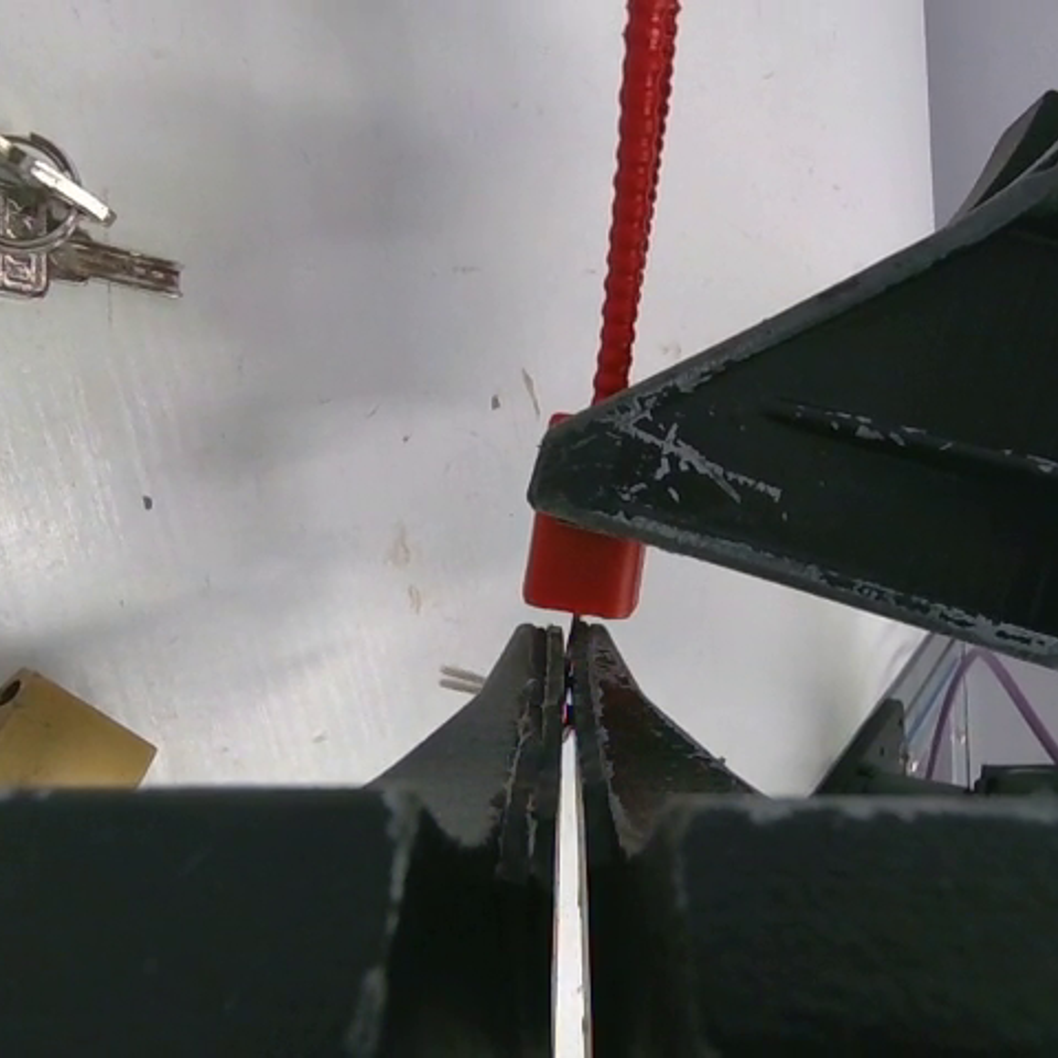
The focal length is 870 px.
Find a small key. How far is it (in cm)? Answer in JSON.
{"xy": [80, 258], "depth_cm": 14.9}
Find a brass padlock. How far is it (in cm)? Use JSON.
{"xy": [36, 737], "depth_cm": 13.7}
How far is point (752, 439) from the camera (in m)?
0.12
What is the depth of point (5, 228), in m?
0.14
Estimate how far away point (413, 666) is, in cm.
21.9
